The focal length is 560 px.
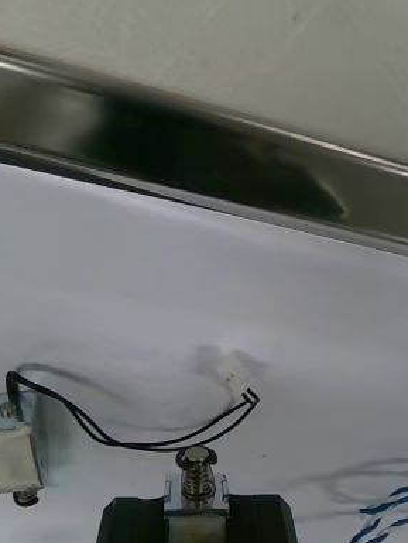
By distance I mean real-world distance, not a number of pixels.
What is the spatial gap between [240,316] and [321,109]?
0.154 ft

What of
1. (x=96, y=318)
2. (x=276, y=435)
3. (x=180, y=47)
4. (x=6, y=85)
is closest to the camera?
(x=6, y=85)

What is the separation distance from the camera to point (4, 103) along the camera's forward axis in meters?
0.07

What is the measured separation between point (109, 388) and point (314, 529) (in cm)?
7.7

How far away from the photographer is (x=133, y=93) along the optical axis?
0.237 ft

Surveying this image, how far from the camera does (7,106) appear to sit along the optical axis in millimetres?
71

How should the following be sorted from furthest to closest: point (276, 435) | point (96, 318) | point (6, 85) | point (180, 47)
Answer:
point (276, 435) > point (96, 318) > point (180, 47) > point (6, 85)

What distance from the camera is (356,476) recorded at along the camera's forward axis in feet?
0.49

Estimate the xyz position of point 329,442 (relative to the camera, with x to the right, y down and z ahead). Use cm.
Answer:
(3.2, 4.4, 14.4)

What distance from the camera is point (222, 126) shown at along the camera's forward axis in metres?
0.07

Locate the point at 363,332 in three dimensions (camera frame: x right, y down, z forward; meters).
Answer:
(0.037, 0.014, 0.129)

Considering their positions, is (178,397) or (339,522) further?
(339,522)

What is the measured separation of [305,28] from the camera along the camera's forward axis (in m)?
0.10

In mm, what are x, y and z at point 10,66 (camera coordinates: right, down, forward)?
(-24, -26, 69)

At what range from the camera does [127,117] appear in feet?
0.24

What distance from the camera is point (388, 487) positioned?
15.4 centimetres

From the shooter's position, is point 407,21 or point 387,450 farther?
point 387,450

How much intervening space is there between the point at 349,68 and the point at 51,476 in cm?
11.6

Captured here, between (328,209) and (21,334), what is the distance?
72mm

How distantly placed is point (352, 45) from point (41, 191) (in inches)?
2.53

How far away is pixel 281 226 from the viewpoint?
11.4 cm

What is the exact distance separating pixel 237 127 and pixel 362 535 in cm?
13.6

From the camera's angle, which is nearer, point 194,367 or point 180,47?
point 180,47
